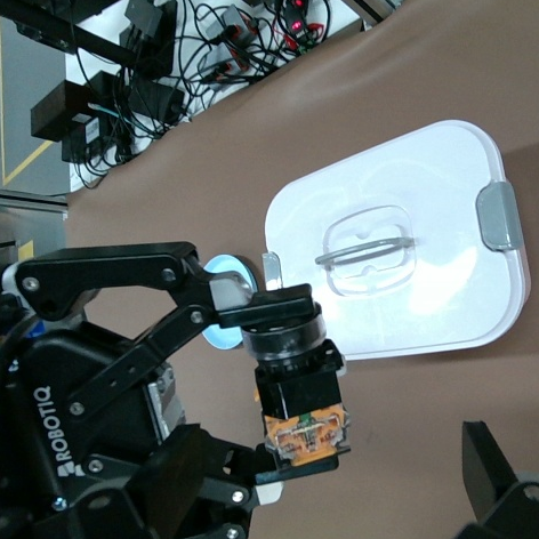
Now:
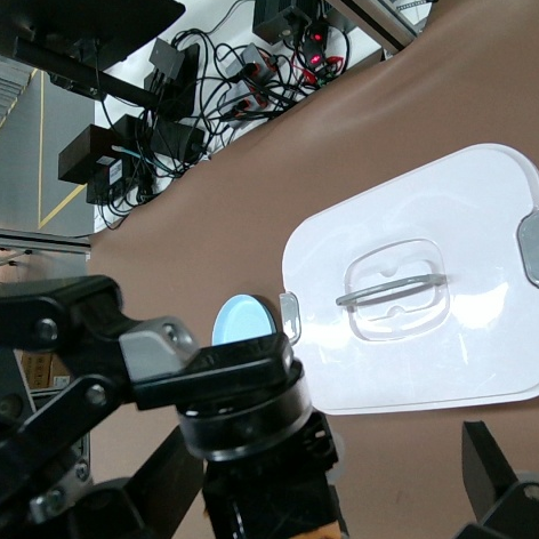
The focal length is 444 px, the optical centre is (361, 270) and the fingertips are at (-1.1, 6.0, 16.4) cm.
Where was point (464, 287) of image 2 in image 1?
[429, 249]
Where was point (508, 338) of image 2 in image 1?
[465, 294]
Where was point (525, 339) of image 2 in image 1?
[479, 294]
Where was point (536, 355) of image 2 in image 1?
[487, 308]
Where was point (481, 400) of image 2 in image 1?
[440, 347]
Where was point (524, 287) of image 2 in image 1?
[480, 250]
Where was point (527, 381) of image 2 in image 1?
[478, 331]
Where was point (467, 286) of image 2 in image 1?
[432, 248]
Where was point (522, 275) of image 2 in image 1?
[479, 240]
